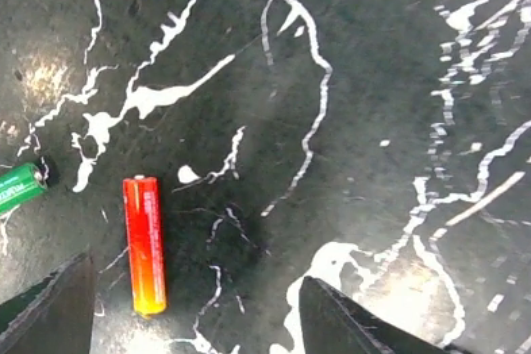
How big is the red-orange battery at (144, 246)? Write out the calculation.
True span: about 4.4 cm
Endpoints: (139, 176), (149, 313)
Span in pixels = sqrt((149 - 139)^2 + (313 - 176)^2) = 137 px
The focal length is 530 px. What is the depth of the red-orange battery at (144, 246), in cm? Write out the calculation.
Depth = focal length * true span / span in pixels = 530 * 4.4 / 137 = 17.0 cm
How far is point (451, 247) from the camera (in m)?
0.18
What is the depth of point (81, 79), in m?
0.16
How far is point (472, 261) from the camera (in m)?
0.18
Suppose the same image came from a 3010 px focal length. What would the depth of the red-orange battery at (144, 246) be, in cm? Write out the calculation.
Depth = focal length * true span / span in pixels = 3010 * 4.4 / 137 = 96.7 cm
